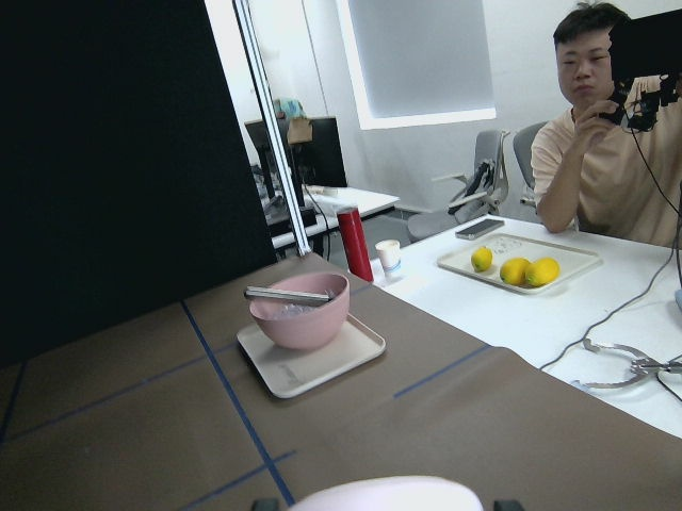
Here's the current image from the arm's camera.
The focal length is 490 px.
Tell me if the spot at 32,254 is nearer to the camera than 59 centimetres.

no

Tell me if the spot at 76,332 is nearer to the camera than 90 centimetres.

no

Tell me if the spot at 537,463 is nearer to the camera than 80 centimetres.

yes

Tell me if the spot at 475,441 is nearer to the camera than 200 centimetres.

yes

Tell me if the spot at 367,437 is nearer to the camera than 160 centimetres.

yes

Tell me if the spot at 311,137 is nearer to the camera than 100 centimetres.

no

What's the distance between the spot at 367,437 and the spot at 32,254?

98.8 centimetres

